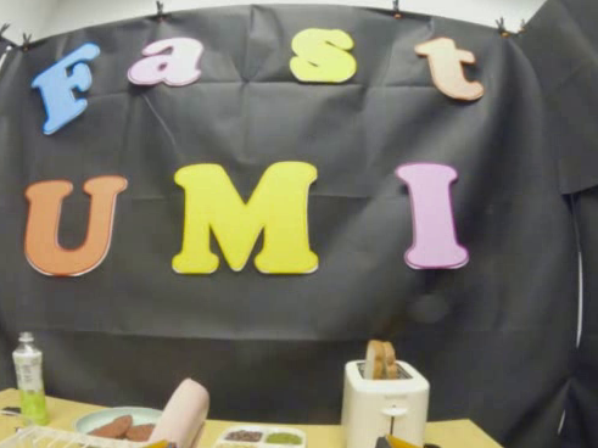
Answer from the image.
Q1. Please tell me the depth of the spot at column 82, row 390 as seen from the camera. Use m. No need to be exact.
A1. 0.77 m

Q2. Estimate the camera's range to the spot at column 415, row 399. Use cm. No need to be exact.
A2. 49 cm

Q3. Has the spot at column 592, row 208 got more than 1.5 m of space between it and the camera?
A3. No

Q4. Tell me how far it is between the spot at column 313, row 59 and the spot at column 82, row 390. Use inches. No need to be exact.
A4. 47 in

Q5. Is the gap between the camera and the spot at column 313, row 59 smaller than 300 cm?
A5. Yes

